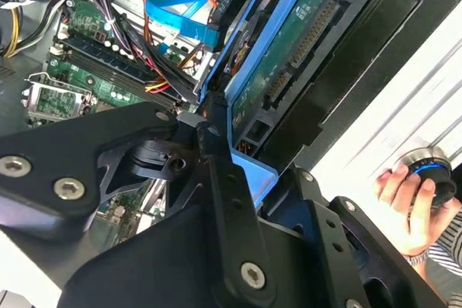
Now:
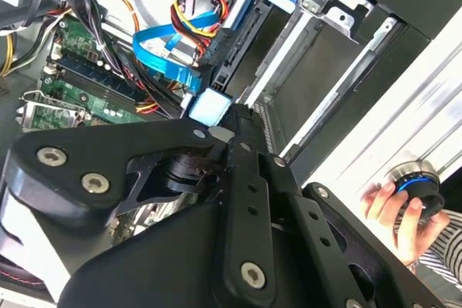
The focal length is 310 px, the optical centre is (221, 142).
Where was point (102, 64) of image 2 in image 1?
[109, 44]
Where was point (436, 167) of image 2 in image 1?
[448, 153]
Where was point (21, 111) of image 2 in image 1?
[26, 93]
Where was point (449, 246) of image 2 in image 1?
[458, 239]
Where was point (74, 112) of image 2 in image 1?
[80, 95]
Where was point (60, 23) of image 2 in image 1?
[67, 2]
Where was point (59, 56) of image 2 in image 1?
[66, 35]
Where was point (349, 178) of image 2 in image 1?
[358, 165]
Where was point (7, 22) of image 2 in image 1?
out of view
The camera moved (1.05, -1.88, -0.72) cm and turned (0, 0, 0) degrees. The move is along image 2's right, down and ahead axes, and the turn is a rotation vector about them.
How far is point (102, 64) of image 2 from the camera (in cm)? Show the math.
Match in image 1: (109, 44)
Lens distortion: small
Without the rotation = (109, 44) rotated by (0, 0, 0) degrees = (109, 44)
Disparity in y = 44 - 64 = -20 px
Pixels from centre = 44 - 142 = -98 px
Depth = (focal length * move down - pixels from centre * move ahead) / disparity = (310 * (-1.88) - (-98) * (-0.72)) / (-20) = (-582.8 - 70.56) / (-20) = -653.36 / (-20) = 32.7 cm
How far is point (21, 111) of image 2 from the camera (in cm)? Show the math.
Match in image 1: (26, 93)
Lens distortion: small
Without the rotation = (26, 93) rotated by (0, 0, 0) degrees = (26, 93)
Disparity in y = 93 - 111 = -18 px
Pixels from centre = 93 - 142 = -49 px
Depth = (focal length * move down - pixels from centre * move ahead) / disparity = (310 * (-1.88) - (-49) * (-0.72)) / (-18) = (-582.8 - 35.28) / (-18) = -618.08 / (-18) = 34.3 cm
